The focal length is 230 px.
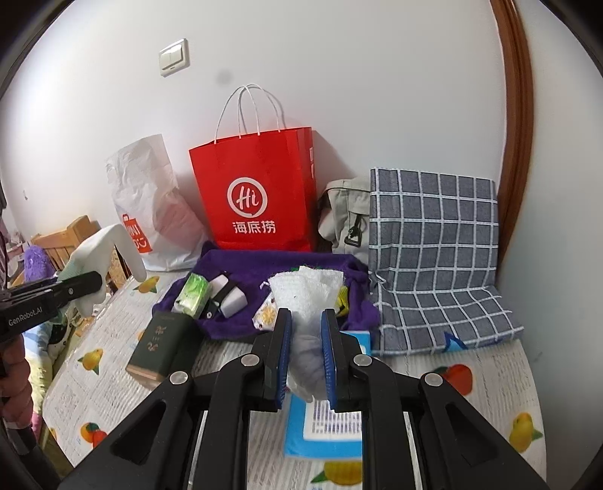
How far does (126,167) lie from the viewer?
0.341 meters

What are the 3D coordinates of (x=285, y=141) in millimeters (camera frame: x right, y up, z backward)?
(-35, 196, -363)

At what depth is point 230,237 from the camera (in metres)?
0.499

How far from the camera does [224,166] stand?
15.76 inches

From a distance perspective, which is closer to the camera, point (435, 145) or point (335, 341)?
point (335, 341)

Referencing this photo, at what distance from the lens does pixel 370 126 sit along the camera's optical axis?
41.9 cm

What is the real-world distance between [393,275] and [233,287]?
282 millimetres

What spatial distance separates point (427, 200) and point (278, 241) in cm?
30.0

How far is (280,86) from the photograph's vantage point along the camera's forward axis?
38.9 cm

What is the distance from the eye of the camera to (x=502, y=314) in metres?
0.282

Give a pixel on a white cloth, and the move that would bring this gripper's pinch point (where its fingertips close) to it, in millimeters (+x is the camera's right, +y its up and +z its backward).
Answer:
[307,302], offset (0, 9, -11)

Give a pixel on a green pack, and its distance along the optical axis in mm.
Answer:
(192,294), 375 mm

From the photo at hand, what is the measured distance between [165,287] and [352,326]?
42.2cm

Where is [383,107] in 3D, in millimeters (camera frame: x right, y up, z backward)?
(159, 307, -388)

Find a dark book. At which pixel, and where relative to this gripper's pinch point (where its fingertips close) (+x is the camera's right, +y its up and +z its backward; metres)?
(160,343), offset (-0.206, -0.086, -0.134)

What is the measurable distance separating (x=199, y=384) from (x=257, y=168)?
1.282 ft

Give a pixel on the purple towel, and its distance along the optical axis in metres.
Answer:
[251,262], 0.486 metres

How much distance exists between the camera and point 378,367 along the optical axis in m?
0.070

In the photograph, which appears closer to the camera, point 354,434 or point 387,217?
point 354,434

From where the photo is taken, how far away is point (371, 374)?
6.7 cm

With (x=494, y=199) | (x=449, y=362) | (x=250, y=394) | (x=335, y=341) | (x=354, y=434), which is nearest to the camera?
(x=250, y=394)
